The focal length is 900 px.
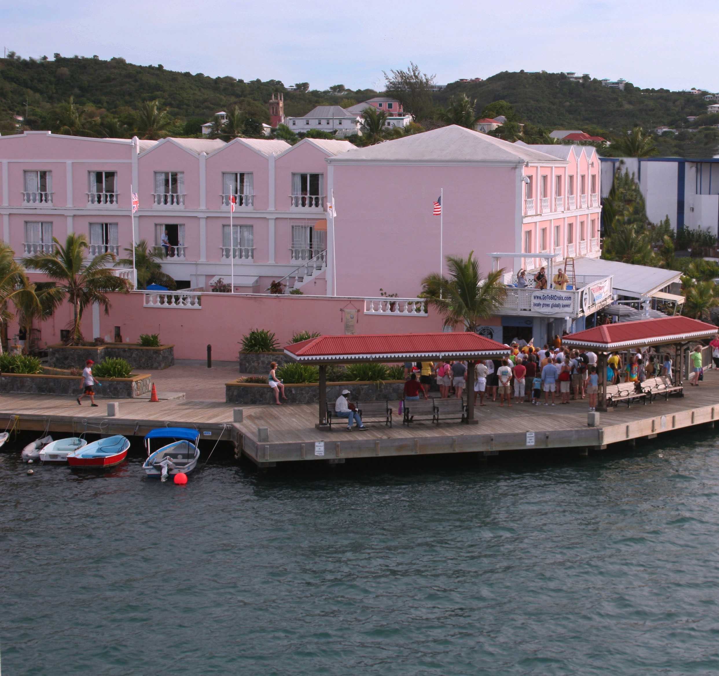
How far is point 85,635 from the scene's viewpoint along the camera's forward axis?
17625 mm

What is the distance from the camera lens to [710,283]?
42156mm

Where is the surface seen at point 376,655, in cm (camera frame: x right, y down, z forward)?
(33, 596, 1689)

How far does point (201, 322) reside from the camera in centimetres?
3734

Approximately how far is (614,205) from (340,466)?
44304 mm

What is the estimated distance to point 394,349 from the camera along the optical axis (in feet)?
88.9

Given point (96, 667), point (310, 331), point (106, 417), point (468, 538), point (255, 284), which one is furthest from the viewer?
point (255, 284)

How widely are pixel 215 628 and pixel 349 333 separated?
19.0 metres

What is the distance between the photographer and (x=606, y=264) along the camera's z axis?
155 ft

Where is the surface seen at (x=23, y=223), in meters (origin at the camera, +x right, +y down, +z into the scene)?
(-17.59, -5.98, 47.00)

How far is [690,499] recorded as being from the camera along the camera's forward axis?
80.2 ft

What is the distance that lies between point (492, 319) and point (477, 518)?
12820mm

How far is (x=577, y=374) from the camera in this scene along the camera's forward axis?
30.6 metres

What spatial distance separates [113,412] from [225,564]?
398 inches

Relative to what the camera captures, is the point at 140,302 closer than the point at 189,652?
No

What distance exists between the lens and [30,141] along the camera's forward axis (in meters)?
46.3

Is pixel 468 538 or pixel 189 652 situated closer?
pixel 189 652

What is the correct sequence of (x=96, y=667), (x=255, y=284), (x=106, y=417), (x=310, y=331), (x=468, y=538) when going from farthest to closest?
(x=255, y=284)
(x=310, y=331)
(x=106, y=417)
(x=468, y=538)
(x=96, y=667)

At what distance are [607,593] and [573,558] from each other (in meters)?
1.66

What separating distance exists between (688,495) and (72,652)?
16.5m

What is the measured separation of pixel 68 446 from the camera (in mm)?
27969

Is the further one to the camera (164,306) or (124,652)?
(164,306)

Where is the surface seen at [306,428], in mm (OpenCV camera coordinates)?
(-1605, 2755, 27391)
